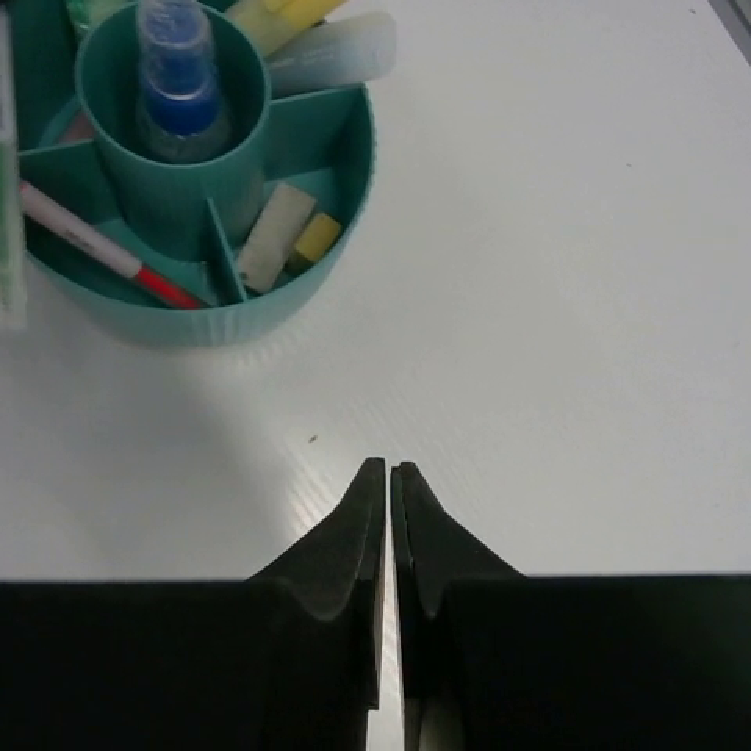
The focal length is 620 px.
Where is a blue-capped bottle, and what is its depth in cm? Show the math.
Pixel: (185, 118)
Endpoints: (140, 82), (218, 82)
Apparent span = 218 − 140 = 78 px
Real span ≈ 2.3 cm
Distance = focal length × real span ÷ apparent span = 620 × 2.3 ÷ 78 = 18.3 cm
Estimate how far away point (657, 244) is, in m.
0.389
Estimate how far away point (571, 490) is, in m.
0.350
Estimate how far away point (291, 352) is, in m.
0.320
